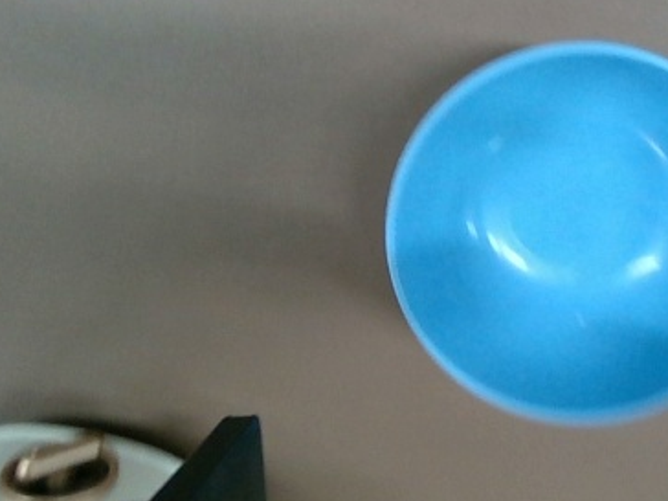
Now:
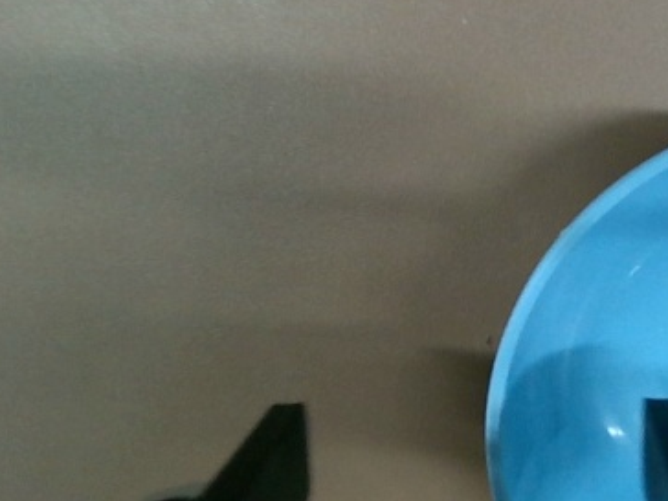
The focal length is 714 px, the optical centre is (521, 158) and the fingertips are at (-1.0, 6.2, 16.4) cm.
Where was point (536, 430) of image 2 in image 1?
[423, 250]
